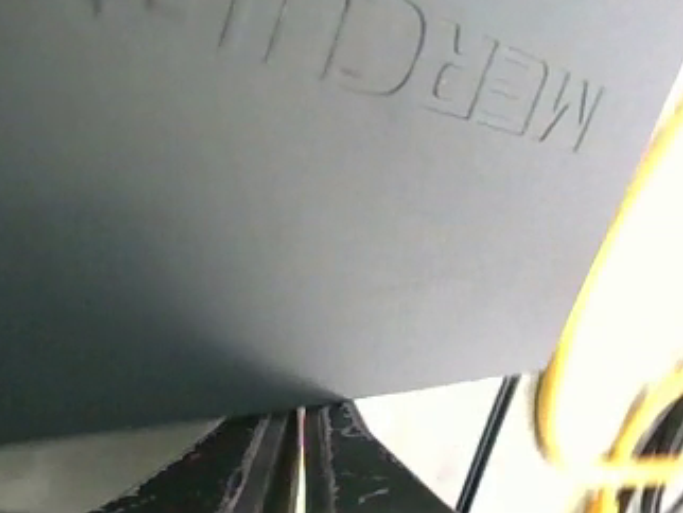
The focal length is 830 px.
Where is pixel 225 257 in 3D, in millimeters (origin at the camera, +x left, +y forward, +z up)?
(14, 99, 0)

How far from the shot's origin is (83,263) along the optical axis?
0.087 meters

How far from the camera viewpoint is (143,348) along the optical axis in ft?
0.319

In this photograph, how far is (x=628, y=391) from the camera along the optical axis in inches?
11.46

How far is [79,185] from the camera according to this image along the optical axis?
0.271 ft

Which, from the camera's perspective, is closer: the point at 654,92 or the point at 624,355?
the point at 654,92

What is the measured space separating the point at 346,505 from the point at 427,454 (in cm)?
12.7

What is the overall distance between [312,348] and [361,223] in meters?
0.019

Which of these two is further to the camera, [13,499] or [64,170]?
[13,499]

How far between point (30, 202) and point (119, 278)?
14 mm

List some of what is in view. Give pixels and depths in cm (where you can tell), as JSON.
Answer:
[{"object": "switch", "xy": [187, 85], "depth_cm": 8.5}, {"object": "yellow cable", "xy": [550, 403]}]

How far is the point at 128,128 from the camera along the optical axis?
8.3cm

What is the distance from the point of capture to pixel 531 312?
155 mm

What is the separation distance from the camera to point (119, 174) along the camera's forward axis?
0.278 ft

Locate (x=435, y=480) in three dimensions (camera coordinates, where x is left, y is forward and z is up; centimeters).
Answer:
(-2.5, 21.5, -5.8)

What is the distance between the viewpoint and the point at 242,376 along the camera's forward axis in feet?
0.362

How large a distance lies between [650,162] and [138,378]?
165mm

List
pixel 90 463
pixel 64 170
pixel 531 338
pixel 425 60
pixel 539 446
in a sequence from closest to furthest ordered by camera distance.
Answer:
pixel 64 170 → pixel 425 60 → pixel 90 463 → pixel 531 338 → pixel 539 446
